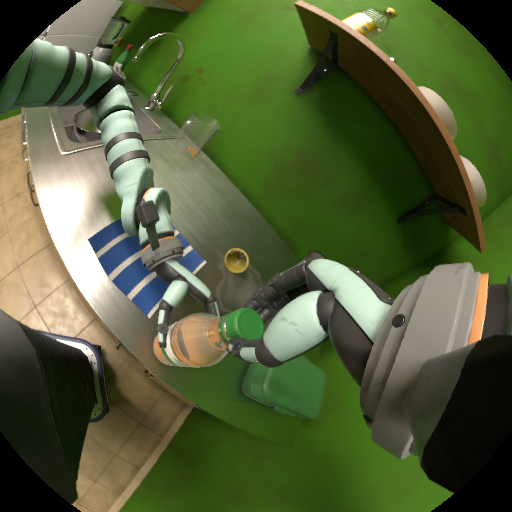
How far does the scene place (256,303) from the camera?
153mm

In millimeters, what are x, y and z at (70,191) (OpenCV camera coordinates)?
(-390, -135, 235)

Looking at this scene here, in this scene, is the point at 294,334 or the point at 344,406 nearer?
the point at 294,334

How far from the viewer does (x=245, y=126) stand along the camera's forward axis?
56.4cm

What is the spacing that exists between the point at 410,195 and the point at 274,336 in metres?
0.685

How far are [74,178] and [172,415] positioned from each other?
125.8 centimetres

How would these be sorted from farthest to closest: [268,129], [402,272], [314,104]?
1. [402,272]
2. [268,129]
3. [314,104]

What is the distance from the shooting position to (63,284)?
0.682 m

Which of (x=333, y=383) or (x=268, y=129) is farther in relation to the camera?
(x=268, y=129)

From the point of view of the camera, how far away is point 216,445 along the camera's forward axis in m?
0.468

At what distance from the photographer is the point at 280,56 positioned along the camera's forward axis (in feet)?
1.228

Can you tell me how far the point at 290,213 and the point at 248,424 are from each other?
0.658 meters

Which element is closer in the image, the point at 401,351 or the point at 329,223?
the point at 401,351

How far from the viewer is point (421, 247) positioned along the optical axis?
51.4cm

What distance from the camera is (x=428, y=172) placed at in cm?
36.8

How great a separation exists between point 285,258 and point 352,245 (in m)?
0.262

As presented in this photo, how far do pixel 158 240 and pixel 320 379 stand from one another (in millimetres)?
454

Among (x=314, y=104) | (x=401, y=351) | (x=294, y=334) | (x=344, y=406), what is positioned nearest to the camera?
(x=401, y=351)

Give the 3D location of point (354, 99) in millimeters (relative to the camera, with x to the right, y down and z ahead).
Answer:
(312, -496, 384)

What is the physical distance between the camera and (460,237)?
0.410 metres

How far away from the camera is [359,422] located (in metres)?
0.289

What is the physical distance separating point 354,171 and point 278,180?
0.884ft

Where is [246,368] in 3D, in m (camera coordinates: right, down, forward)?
(-0.020, 0.239, 0.347)
